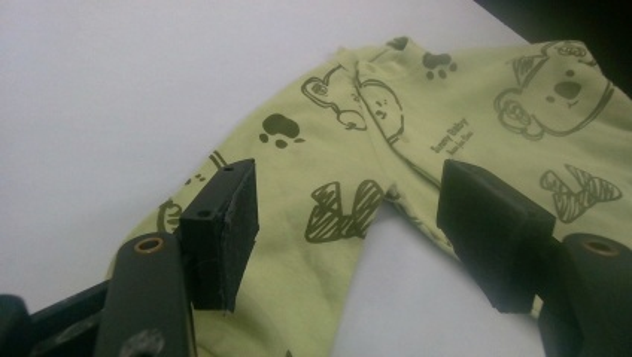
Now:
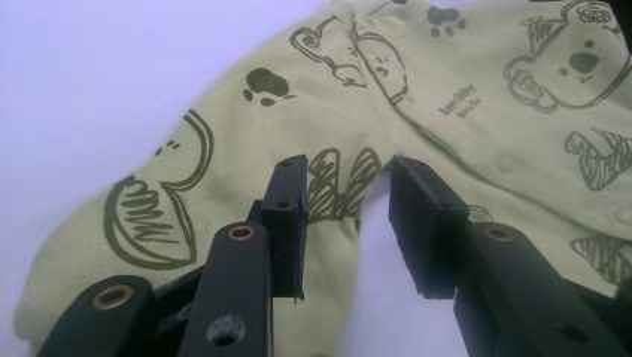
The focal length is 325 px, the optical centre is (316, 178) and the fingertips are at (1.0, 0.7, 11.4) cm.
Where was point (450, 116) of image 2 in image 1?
[441, 154]
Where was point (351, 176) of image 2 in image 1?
[355, 203]
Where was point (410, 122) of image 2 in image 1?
[405, 160]
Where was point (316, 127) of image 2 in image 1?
[321, 166]
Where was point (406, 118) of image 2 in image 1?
[401, 156]
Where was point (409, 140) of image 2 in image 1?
[403, 177]
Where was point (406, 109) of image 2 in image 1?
[401, 148]
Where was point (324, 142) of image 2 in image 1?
[327, 178]
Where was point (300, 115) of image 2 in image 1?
[308, 156]
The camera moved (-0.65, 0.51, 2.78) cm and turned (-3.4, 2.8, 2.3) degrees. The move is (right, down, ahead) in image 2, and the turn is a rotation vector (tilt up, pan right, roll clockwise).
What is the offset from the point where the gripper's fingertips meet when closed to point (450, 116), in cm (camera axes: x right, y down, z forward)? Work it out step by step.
Match in image 1: (441, 154)
Lens distortion: small
With the camera's turn undone = (441, 154) rotated by (3.4, -2.8, -2.3) degrees = (422, 130)
Shift in x = 422 - 450 = -28 px
Pixels from centre = 422 - 316 = 106 px
Depth = (focal length × move right - pixels from centre × move ahead) / shift = (325 × (-0.65) - 106 × 2.78) / (-28) = (-211.25 - 294.68) / (-28) = -505.93 / (-28) = 18.1 cm
Right of the camera = (x - centre x) × depth / focal length = (450 - 316) × 18.1 / 325 = 7.5 cm
Down from the camera = (y - centre y) × depth / focal length = (116 - 178) × 18.1 / 325 = -3.5 cm
Offset = (right, down, depth) - fingertips = (7.5, -3.5, 18.1) - (1.0, 0.7, 11.4) = (6.5, -4.2, 6.7) cm
If I closed now, would that point be between the fingertips? no
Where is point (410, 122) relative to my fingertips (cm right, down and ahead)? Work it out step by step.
Match in image 1: (405, 160)
Lens distortion: small
With the camera's turn undone = (405, 160) rotated by (3.4, -2.8, -2.3) degrees = (387, 138)
Shift in x = 387 - 410 = -23 px
Pixels from centre = 387 - 316 = 71 px
Depth = (focal length × move right - pixels from centre × move ahead) / shift = (325 × (-0.65) - 71 × 2.78) / (-23) = (-211.25 - 197.38) / (-23) = -408.63 / (-23) = 17.8 cm
Right of the camera = (x - centre x) × depth / focal length = (410 - 316) × 17.8 / 325 = 5.1 cm
Down from the camera = (y - centre y) × depth / focal length = (122 - 178) × 17.8 / 325 = -3.1 cm
Offset = (right, down, depth) - fingertips = (5.1, -3.1, 17.8) - (1.0, 0.7, 11.4) = (4.1, -3.8, 6.4) cm
If I closed now, would that point be between the fingertips? no
